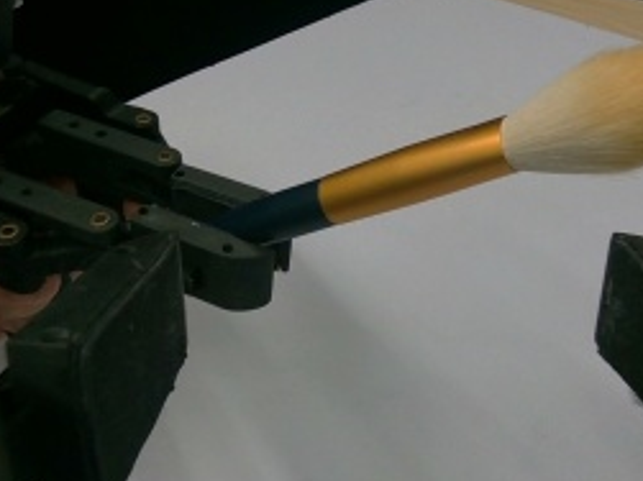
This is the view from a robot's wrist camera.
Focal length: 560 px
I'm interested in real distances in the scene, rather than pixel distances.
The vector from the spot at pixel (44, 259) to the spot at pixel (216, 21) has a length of 106 centimetres.
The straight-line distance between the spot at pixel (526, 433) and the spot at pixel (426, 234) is 12 centimetres.
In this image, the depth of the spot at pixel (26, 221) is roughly 15 centimetres.
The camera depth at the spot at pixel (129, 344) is 8 centimetres.
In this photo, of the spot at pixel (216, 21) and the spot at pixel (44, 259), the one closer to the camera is the spot at pixel (44, 259).
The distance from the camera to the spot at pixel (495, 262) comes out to 27 centimetres.
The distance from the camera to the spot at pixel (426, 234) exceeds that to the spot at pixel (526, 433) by 9 centimetres.
